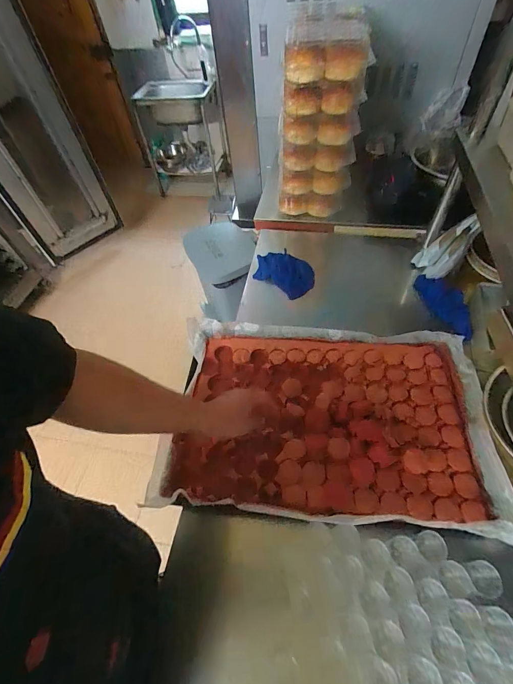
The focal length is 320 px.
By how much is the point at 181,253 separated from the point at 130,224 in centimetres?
83.6

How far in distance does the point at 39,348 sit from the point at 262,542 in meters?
0.47

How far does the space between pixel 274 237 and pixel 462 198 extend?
21.56 inches

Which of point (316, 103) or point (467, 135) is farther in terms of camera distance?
point (316, 103)

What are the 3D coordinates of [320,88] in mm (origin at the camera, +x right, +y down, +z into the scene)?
(161, -633, 787)

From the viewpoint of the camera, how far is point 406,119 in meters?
1.12

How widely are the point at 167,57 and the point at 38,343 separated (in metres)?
2.49

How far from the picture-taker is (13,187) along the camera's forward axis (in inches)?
65.60

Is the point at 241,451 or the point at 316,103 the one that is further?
the point at 316,103

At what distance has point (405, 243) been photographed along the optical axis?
3.359 feet

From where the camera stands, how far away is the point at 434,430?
641 millimetres

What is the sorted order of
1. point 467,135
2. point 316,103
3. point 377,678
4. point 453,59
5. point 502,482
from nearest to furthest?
point 377,678 → point 502,482 → point 467,135 → point 316,103 → point 453,59

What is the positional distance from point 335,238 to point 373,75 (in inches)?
21.78

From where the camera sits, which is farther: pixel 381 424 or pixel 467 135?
pixel 467 135

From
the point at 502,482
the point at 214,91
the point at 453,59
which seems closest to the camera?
the point at 502,482

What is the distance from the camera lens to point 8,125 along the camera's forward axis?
1885mm

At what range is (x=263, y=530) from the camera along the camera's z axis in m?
0.58

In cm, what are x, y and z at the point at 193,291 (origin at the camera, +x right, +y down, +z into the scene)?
(-41.6, -33.4, 214.2)

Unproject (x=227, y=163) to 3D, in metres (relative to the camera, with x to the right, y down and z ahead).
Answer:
(-0.212, -1.313, 2.342)

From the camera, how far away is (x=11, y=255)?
6.031 feet

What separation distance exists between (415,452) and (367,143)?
108.9cm

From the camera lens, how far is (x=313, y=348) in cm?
76.7

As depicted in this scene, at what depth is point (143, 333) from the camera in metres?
2.19
